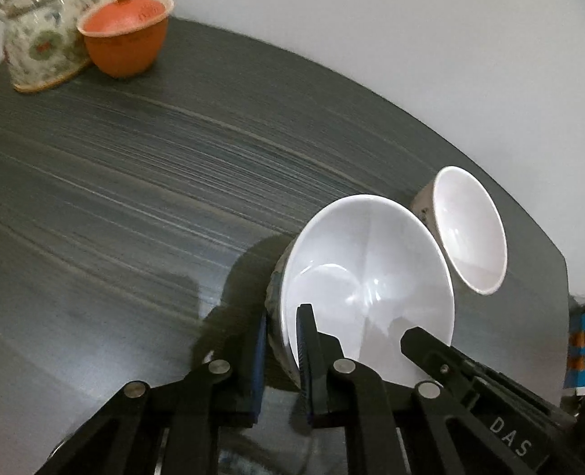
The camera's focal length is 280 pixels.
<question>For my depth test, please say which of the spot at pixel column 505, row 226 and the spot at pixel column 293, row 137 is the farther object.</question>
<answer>The spot at pixel column 505, row 226.</answer>
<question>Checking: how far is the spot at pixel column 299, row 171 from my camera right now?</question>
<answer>About 237 millimetres.</answer>
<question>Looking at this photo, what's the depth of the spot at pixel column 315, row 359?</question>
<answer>About 83 millimetres.</answer>
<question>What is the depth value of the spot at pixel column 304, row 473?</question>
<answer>About 154 millimetres.</answer>
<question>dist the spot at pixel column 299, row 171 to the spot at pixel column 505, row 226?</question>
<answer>About 354 millimetres.</answer>
